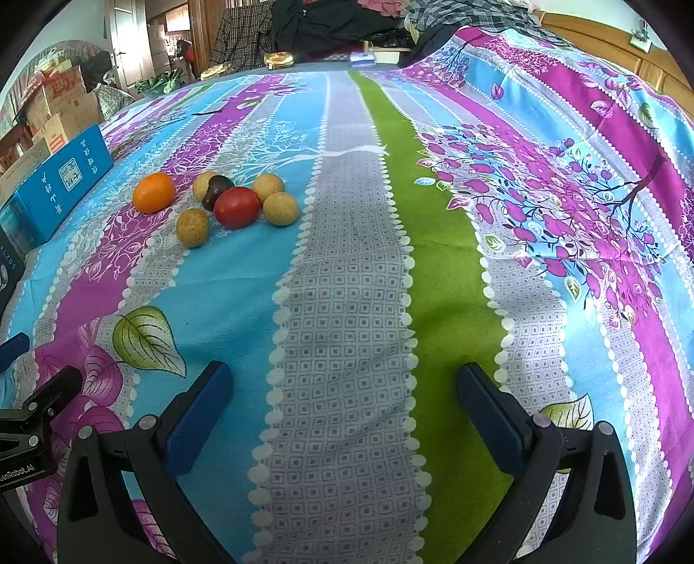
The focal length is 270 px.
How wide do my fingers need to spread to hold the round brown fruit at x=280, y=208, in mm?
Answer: 21
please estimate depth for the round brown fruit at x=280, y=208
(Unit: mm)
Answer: 153
